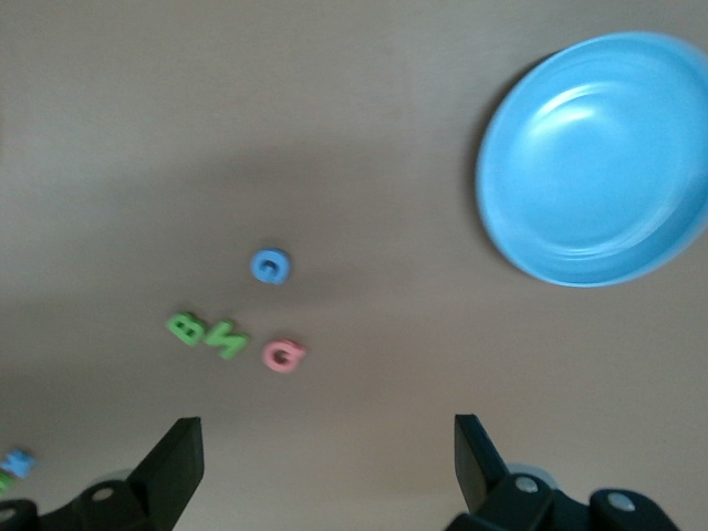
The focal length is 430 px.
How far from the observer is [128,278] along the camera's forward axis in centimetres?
39.9

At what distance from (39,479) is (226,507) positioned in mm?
211

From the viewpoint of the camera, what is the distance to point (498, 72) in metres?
0.34

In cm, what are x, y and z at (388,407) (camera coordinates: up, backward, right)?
(-14.5, -44.0, 3.3)

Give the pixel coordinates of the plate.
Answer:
[597,154]

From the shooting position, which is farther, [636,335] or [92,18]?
[636,335]

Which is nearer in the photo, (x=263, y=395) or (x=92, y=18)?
(x=92, y=18)

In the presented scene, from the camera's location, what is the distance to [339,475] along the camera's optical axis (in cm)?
46.9

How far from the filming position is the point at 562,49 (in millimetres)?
333

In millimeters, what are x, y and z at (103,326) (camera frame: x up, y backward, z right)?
(-58, -415, -247)

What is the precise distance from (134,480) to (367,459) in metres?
0.39

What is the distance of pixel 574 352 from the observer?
0.42m

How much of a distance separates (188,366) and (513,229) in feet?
1.10

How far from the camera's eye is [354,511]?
48.6 cm

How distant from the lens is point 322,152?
361 millimetres

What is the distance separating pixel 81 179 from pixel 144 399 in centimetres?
22.7

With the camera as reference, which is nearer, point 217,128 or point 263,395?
point 217,128

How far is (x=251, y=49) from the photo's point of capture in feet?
1.10
